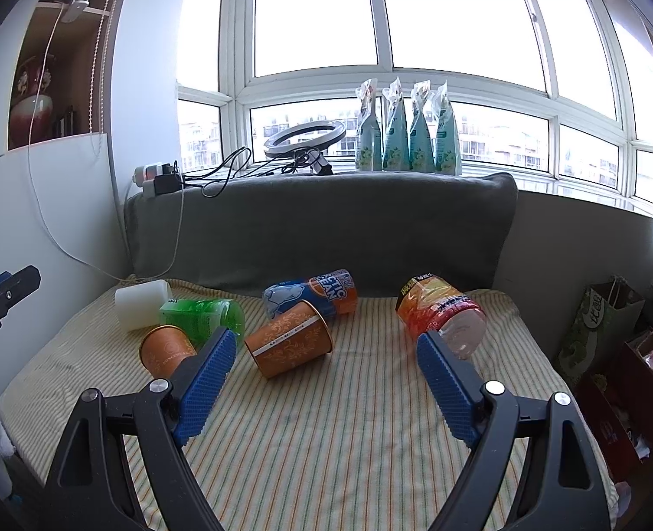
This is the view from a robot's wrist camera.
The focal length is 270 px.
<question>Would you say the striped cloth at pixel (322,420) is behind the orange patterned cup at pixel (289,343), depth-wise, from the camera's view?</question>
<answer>no</answer>
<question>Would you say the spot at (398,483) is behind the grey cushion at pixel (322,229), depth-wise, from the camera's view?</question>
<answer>no</answer>
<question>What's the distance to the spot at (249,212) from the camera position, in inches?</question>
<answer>about 18.0 in</answer>
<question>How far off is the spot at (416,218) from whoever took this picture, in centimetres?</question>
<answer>about 42.0 cm</answer>
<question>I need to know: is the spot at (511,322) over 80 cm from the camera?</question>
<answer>no</answer>
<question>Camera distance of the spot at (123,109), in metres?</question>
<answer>about 0.469 m</answer>
